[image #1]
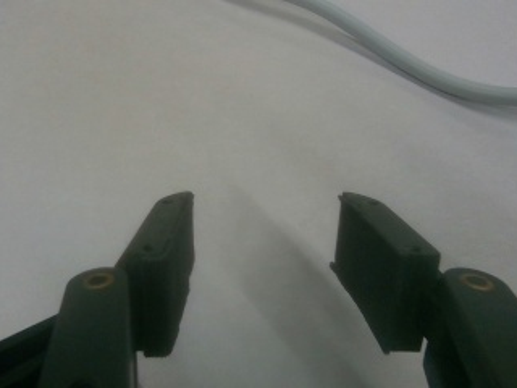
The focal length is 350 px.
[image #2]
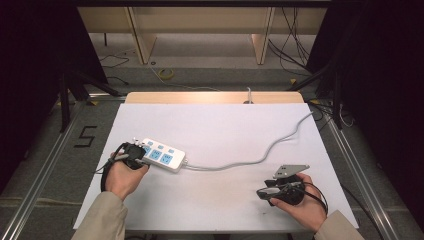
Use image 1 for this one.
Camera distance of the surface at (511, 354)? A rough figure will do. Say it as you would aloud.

Five centimetres.

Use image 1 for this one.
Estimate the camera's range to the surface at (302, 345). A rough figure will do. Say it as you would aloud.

Thirteen centimetres.

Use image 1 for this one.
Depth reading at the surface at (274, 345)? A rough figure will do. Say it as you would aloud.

Thirteen centimetres.

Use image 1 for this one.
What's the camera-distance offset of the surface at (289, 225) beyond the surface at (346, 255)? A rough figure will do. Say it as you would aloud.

Five centimetres.

